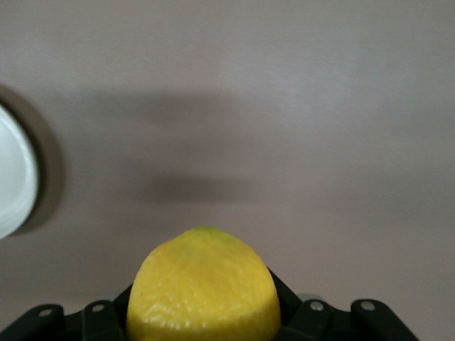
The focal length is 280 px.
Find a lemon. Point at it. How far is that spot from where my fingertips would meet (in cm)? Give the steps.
Where the fingertips would meet: pixel (211, 271), depth ≈ 16.4 cm
Lemon: pixel (202, 287), depth ≈ 10.3 cm
Ahead = object depth − fingertip depth = 10.3 − 16.4 = -6.1 cm
Right of the fingertips ≈ 0.1 cm
Down from the fingertips ≈ -1.6 cm
Distance = √(ahead² + right² + down²) = √((-6.1)² + 0.1² + (-1.6)²) = 6.3 cm
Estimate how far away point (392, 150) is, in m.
0.29
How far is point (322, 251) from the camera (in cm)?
31.7
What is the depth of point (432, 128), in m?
0.28
